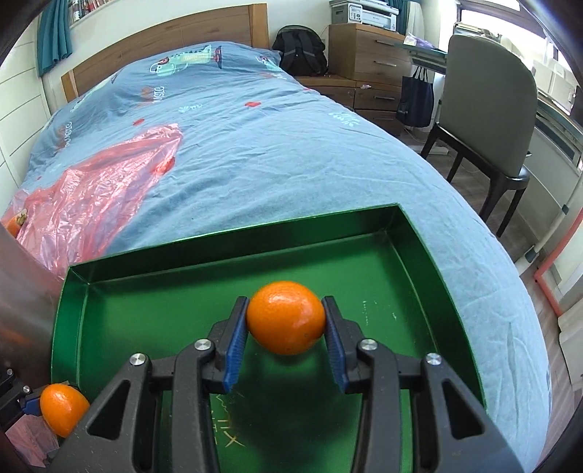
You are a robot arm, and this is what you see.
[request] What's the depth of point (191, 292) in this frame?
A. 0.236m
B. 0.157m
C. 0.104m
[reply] B. 0.157m
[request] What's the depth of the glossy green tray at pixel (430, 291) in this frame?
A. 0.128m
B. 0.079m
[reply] A. 0.128m
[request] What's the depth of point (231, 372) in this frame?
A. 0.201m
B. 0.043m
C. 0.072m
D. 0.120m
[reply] C. 0.072m
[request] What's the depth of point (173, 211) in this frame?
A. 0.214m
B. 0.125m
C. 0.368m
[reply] A. 0.214m
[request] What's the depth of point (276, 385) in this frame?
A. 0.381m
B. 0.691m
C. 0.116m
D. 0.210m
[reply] C. 0.116m
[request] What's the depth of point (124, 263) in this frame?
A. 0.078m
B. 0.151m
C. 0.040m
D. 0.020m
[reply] B. 0.151m
